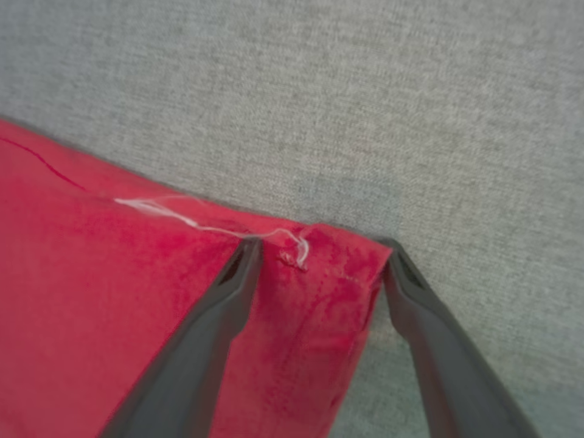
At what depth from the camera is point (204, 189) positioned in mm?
104

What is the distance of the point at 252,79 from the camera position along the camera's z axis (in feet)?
0.32

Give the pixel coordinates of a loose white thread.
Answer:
(194,222)

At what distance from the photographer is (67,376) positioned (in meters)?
0.13

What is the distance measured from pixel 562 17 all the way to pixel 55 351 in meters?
0.21

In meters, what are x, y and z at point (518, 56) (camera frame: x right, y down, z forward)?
(0.066, -0.047, 0.081)

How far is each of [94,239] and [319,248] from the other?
3.27 inches

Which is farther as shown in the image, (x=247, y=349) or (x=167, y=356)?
(x=247, y=349)

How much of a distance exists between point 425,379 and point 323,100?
0.267 ft

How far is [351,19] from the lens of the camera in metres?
0.09

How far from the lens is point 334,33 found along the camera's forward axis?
3.54 inches

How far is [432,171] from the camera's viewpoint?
0.09m

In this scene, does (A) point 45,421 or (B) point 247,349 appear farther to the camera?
(A) point 45,421

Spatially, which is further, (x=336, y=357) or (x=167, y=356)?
(x=336, y=357)

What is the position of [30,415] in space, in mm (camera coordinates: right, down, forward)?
(-120, 91, 137)

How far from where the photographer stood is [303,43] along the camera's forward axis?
0.09m

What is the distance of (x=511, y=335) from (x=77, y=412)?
175 millimetres

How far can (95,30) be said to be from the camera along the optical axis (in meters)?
0.10
